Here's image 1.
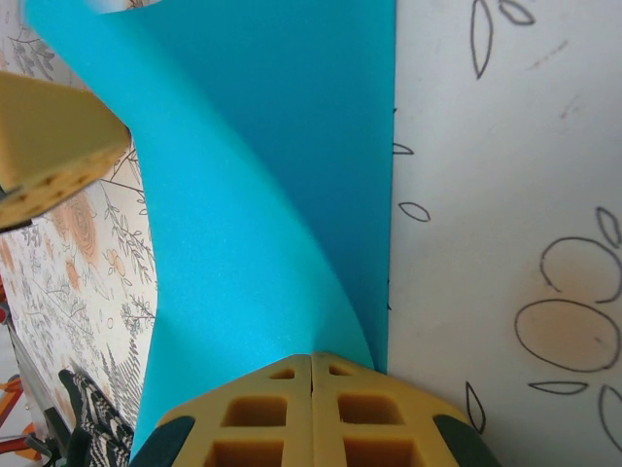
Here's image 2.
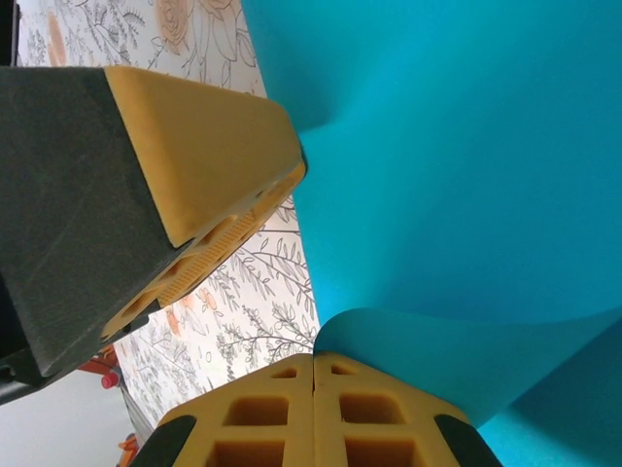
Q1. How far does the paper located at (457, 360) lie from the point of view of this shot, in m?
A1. 0.073

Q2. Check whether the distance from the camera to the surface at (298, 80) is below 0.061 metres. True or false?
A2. false

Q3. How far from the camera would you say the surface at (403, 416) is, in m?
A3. 0.065

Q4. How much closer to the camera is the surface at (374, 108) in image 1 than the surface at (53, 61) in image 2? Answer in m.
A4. 0.270

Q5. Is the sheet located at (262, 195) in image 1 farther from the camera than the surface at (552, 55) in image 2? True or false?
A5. true

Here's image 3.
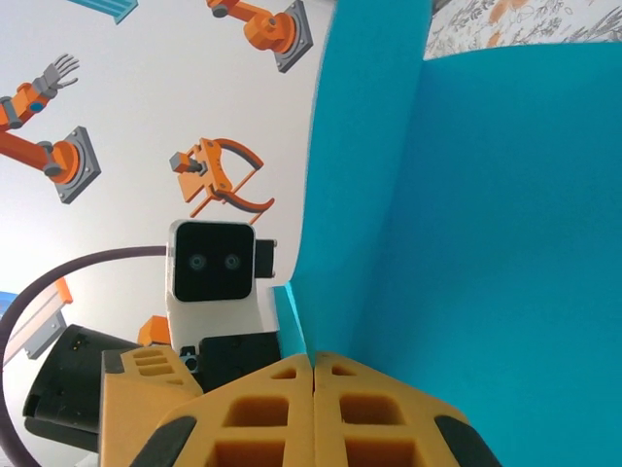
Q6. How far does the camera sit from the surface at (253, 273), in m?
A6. 0.213

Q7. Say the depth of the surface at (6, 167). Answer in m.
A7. 0.566

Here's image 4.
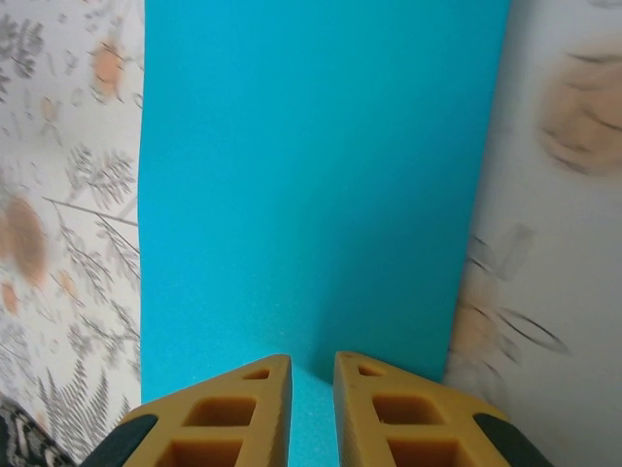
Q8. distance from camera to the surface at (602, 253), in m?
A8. 0.060

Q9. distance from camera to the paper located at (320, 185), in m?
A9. 0.086

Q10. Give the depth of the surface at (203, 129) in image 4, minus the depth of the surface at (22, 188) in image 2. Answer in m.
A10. 0.038

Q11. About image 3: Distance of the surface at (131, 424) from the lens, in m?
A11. 0.112

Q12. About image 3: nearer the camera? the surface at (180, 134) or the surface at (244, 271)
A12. surface at (244, 271)

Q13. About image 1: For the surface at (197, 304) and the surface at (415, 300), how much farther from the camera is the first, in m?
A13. 0.053

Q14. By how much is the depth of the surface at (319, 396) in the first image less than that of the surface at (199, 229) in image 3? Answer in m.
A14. 0.130

